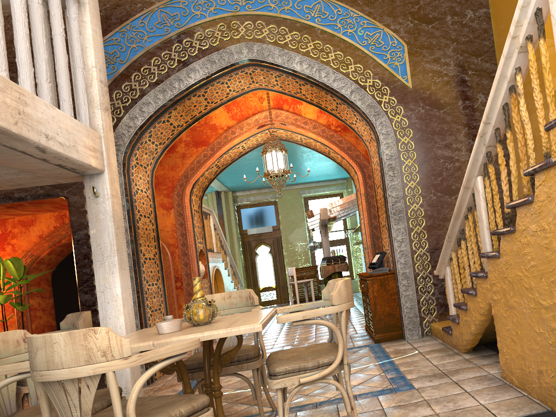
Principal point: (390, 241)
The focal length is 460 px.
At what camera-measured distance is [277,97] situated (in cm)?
965

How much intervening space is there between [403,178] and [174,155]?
540 centimetres

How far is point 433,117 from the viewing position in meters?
7.14

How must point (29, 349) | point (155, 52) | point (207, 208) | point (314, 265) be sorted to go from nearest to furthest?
point (29, 349) → point (155, 52) → point (207, 208) → point (314, 265)

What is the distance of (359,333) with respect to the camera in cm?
805

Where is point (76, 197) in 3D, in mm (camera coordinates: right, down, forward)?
(-4287, -597, 6315)

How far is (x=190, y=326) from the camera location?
3296 millimetres

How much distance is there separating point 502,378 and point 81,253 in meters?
5.74

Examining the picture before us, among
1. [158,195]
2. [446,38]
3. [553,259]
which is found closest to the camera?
[553,259]

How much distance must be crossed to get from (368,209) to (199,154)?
3733 millimetres

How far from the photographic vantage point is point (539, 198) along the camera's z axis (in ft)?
10.4

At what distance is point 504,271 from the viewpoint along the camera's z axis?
393 cm

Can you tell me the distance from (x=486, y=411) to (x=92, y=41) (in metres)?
4.96

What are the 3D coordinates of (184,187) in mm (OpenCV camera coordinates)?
(-4241, -1115, 9541)

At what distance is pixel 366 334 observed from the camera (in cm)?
789

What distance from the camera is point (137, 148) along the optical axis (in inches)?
263

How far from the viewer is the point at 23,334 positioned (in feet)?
10.1

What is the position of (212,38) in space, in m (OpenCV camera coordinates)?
(-2.61, -2.93, 6.67)

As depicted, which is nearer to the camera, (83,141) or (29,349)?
(29,349)

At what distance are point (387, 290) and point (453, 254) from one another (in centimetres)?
169

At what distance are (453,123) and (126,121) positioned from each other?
15.4 ft

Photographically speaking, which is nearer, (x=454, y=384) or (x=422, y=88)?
(x=454, y=384)

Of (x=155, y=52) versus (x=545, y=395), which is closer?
(x=545, y=395)
